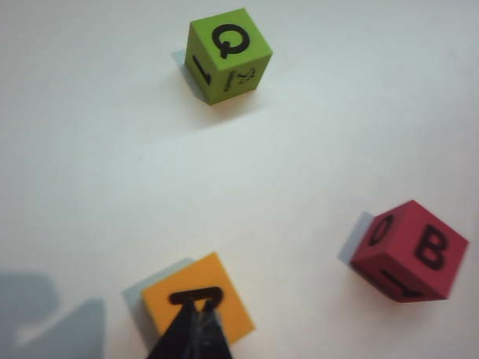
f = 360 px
Prompt: Is the gripper's aim off the yellow block by no more than 2 inches?
Response: nope

Prompt: What's the approach-axis offset to the yellow block from the fingertips? A rough figure will do. Don't use digits.
Response: four inches

